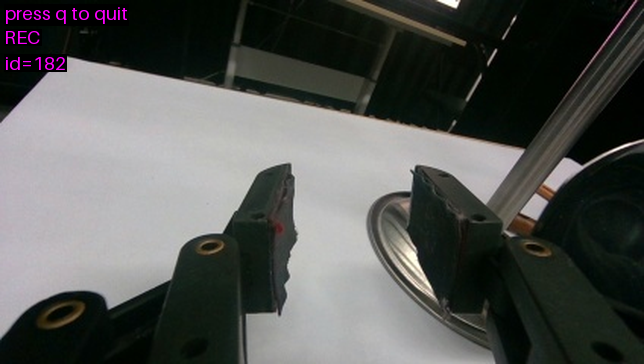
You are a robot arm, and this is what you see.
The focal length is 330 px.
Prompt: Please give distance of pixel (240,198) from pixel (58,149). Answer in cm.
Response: 10.8 centimetres

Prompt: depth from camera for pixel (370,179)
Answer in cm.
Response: 29.1 centimetres

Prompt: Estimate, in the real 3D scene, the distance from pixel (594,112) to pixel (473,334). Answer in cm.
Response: 13.2 centimetres

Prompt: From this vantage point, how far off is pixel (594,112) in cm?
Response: 17.0 centimetres

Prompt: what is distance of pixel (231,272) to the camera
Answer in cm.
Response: 6.2 centimetres

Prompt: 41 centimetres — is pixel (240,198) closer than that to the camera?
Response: yes

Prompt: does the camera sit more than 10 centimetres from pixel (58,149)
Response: yes

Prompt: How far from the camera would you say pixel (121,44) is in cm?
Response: 160.5 centimetres

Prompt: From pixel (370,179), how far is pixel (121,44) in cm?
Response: 179.7 centimetres

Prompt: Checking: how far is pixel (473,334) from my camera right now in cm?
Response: 17.3 centimetres

